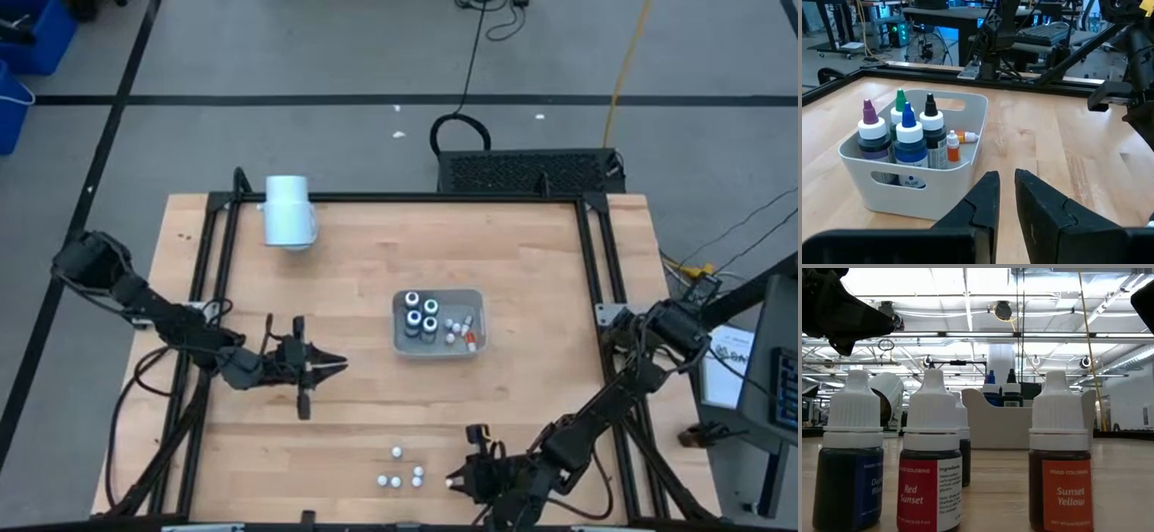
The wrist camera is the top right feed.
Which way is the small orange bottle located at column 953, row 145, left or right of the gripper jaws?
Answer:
In this image, the small orange bottle located at column 953, row 145 sits on the gripper's left.
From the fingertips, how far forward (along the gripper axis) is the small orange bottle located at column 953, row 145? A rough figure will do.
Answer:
The fingertips would draw even with the small orange bottle located at column 953, row 145 after a forward move of 0.22 m.
